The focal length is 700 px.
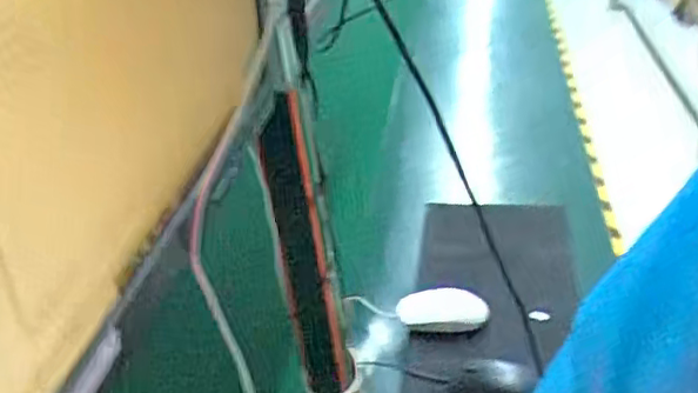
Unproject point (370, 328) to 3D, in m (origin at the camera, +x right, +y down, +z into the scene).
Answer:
(0.029, 0.177, 0.936)

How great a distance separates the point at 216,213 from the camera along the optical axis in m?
0.603

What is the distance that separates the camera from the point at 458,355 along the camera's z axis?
33.65 inches

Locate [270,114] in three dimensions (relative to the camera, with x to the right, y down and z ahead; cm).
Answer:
(-5.7, -5.9, 50.8)

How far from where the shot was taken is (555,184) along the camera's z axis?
1.598 metres

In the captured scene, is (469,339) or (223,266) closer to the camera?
(223,266)

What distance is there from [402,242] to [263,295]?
0.717 metres

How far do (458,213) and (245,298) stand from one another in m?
0.461

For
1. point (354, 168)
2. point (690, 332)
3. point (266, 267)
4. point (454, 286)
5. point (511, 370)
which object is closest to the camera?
point (690, 332)

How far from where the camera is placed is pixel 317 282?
2.407 ft

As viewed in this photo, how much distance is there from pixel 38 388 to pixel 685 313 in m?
0.278

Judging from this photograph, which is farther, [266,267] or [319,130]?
[319,130]

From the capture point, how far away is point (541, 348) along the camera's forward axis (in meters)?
0.877

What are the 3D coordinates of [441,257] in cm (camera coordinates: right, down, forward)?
(13.2, 8.7, 100.6)

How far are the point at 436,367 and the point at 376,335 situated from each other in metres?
0.123

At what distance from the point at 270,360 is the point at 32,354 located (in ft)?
1.627

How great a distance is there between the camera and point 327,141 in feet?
3.944

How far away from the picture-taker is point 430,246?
1015mm

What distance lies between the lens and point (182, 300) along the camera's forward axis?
0.424m

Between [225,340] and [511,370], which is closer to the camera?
[225,340]

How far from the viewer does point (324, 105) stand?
1109mm

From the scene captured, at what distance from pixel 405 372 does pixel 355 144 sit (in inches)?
22.22

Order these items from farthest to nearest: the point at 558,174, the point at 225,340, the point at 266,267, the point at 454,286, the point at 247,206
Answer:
the point at 558,174 > the point at 454,286 > the point at 266,267 > the point at 247,206 > the point at 225,340
